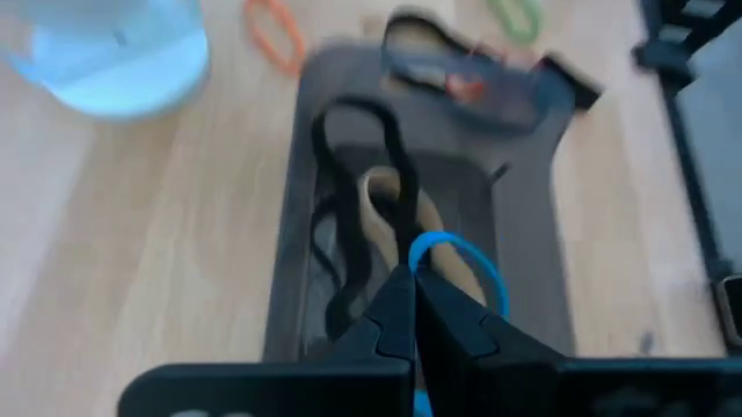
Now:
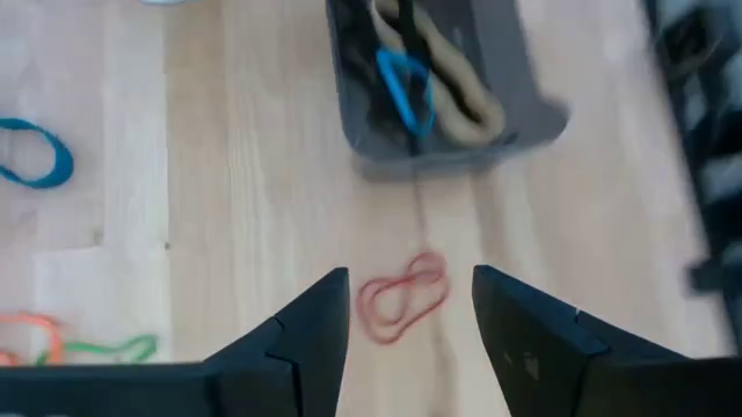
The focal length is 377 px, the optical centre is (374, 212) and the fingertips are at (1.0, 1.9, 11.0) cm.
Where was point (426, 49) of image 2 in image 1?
[426, 257]
